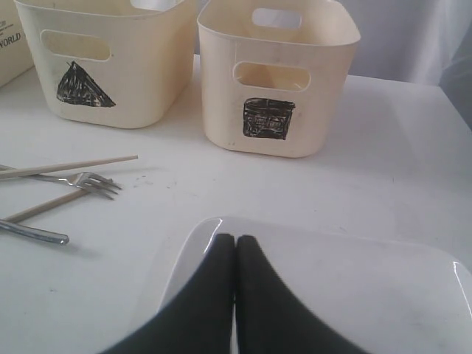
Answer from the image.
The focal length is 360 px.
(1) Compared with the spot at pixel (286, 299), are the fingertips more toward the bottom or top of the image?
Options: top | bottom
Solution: top
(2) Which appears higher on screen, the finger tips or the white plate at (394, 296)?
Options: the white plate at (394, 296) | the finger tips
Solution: the finger tips
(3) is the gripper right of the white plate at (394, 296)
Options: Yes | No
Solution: No
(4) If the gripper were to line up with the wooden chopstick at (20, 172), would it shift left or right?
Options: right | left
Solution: left
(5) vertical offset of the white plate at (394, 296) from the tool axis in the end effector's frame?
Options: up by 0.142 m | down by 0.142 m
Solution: down by 0.142 m
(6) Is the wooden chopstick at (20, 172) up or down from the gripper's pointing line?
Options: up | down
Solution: down
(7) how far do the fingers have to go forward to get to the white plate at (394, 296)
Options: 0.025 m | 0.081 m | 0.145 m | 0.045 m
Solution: 0.145 m
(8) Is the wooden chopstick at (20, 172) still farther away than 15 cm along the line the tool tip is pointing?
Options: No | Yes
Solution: Yes
